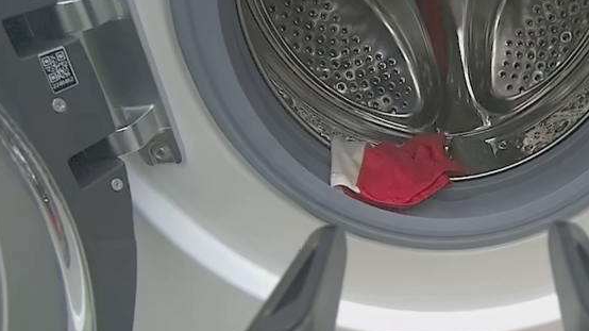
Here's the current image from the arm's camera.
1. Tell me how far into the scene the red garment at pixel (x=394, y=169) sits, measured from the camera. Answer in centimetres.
37.2 cm
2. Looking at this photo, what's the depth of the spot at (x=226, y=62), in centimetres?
35.0 cm
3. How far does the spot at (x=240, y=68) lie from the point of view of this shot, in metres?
0.360 m
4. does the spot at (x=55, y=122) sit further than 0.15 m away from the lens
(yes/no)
yes
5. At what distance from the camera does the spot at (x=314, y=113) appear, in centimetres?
38.7 cm
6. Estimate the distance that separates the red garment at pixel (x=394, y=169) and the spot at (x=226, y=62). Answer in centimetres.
13.1 cm
